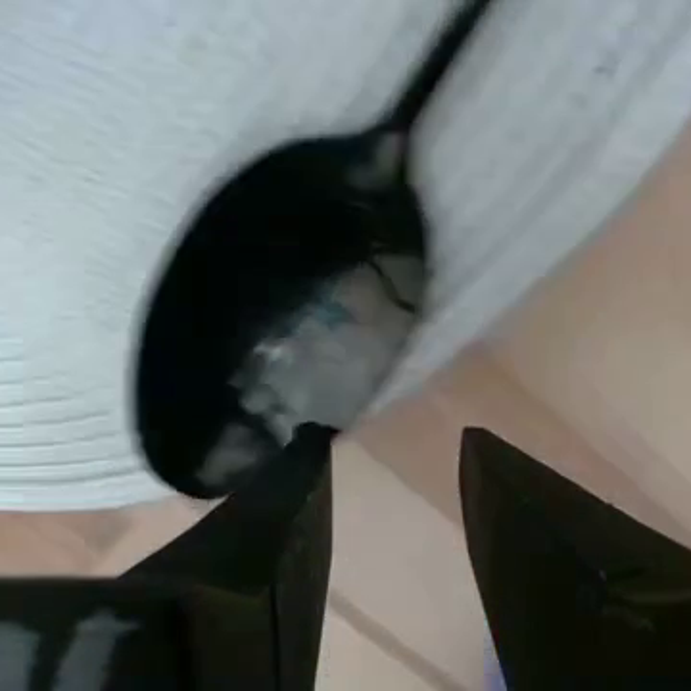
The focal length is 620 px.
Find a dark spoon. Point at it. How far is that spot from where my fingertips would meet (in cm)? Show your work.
Where the fingertips would meet: pixel (392, 455), depth ≈ 10.9 cm
Dark spoon: pixel (288, 294), depth ≈ 12.2 cm
Forward = object depth - fingertip depth = 12.2 - 10.9 = 1.3 cm
Right of the fingertips ≈ -1.9 cm
Down from the fingertips ≈ -2.9 cm
Total distance = √(forward² + right² + down²) = √(1.3² + (-1.9)² + (-2.9)²) = 3.7 cm
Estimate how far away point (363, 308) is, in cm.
12.2
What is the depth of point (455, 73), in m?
0.106
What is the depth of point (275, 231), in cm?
12.0
